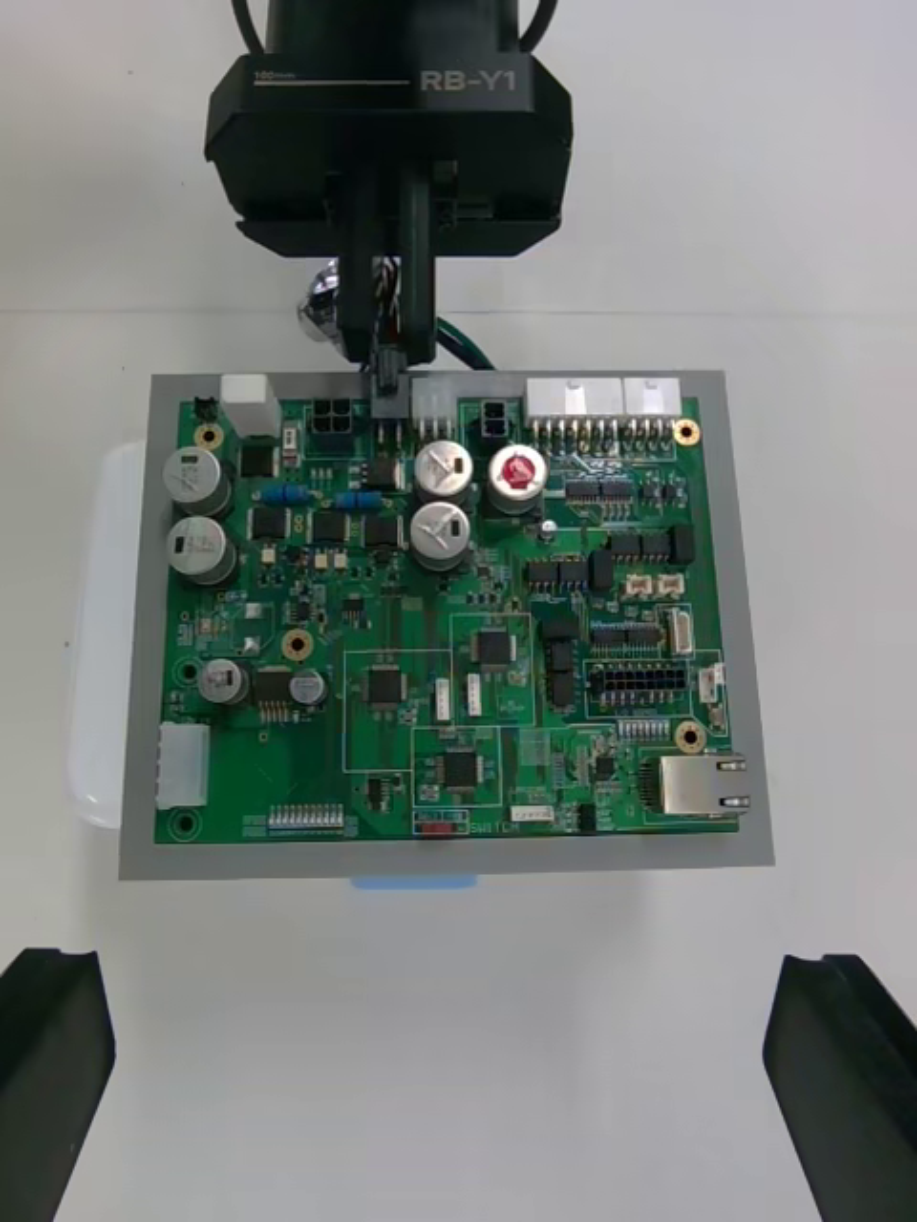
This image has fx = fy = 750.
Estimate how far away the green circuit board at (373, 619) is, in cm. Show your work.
Real span ≈ 16.7 cm
Opposite edges: (167, 623), (717, 614)
Apparent span = √((717 − 167)² + (623 − 614)²) = 550 px
Distance = focal length × real span / apparent span = 750 × 16.7 / 550 = 22.8 cm
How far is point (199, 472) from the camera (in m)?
0.221
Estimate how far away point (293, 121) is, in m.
0.225
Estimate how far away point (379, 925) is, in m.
0.350
